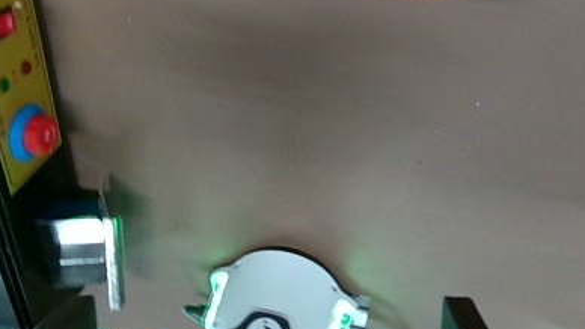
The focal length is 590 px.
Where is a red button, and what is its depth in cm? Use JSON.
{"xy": [39, 136], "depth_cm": 58.6}
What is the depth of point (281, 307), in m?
0.641
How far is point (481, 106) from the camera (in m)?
0.557
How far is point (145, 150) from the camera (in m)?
0.668
